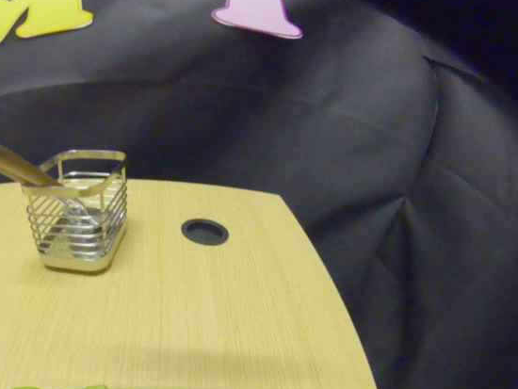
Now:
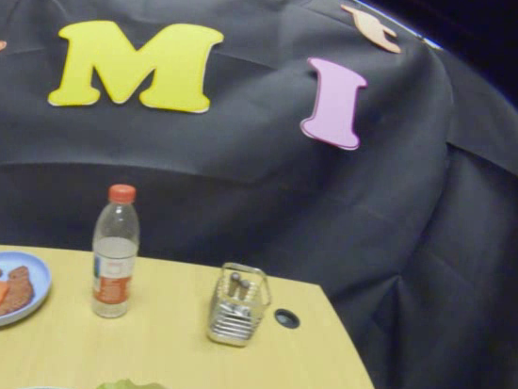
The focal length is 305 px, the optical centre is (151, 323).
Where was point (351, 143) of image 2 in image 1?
[291, 32]
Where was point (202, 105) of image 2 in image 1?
[85, 20]
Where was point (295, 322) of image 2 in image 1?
[220, 236]
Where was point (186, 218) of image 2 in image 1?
[86, 134]
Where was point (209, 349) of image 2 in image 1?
[39, 280]
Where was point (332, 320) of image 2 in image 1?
[293, 238]
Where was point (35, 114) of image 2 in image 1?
out of view
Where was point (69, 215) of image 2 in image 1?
out of view
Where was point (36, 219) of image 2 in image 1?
out of view
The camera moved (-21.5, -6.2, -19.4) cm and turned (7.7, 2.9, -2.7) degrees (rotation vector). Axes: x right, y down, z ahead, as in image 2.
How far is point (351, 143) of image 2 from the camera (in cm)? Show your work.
Same point in image 1: (291, 32)
Lens distortion: too large to triangulate
Estimated depth ~ 47.2 cm
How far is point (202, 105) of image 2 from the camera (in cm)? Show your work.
Same point in image 1: (85, 20)
Lens distortion: too large to triangulate
Estimated depth ~ 47.7 cm
